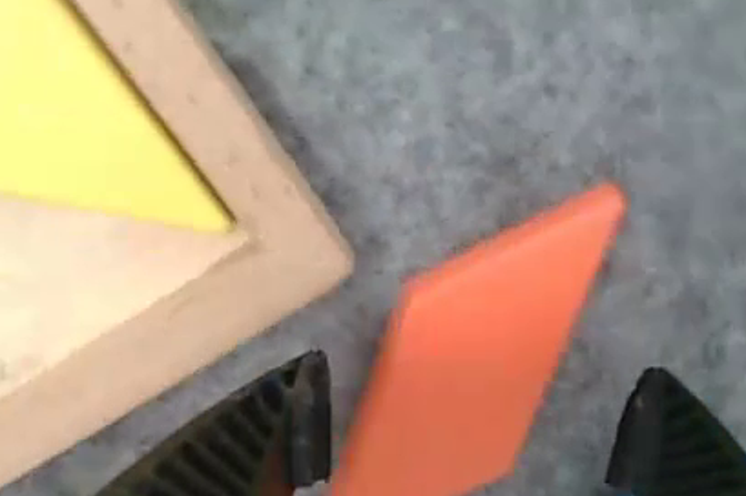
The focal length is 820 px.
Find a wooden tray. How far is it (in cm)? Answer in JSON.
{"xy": [150, 340], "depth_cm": 11.9}
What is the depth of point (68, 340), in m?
0.13
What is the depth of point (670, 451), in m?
0.10
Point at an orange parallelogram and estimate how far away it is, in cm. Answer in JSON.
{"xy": [467, 360], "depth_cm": 12.4}
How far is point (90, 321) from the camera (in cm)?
12.5
